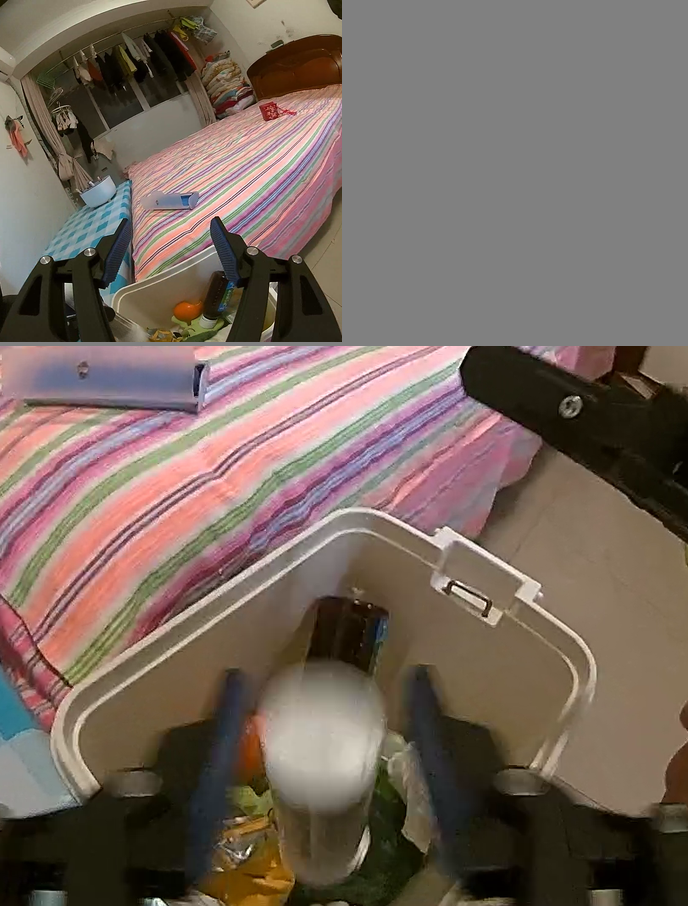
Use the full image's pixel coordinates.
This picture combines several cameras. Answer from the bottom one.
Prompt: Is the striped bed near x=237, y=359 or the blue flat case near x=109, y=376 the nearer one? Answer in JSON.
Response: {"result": "blue flat case"}

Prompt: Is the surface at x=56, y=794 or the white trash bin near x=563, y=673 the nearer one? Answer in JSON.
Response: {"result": "surface at x=56, y=794"}

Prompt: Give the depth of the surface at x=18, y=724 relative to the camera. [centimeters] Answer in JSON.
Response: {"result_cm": 18.5}

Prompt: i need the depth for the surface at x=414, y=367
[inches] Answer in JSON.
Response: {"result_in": 18.4}

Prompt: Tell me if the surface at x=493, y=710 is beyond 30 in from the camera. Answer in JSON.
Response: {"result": false}

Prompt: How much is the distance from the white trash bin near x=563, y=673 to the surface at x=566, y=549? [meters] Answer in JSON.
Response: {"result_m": 0.866}

